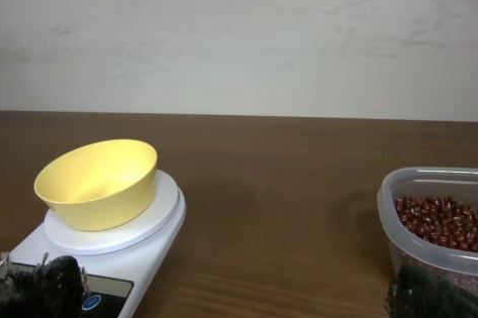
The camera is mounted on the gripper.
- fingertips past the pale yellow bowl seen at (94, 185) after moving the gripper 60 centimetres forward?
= yes
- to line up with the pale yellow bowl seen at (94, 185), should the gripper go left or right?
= left
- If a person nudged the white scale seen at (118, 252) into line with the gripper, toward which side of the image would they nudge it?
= right
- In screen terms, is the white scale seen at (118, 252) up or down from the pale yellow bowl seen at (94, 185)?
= down
